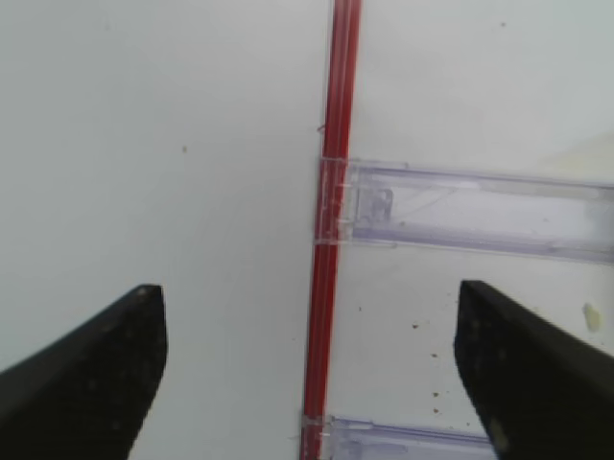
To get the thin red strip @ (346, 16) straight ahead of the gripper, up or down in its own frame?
You'd move up.
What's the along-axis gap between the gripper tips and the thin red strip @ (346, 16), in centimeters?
Close to 9.4 cm.
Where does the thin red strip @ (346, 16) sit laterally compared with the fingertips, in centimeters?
Probably 1.5 cm right.
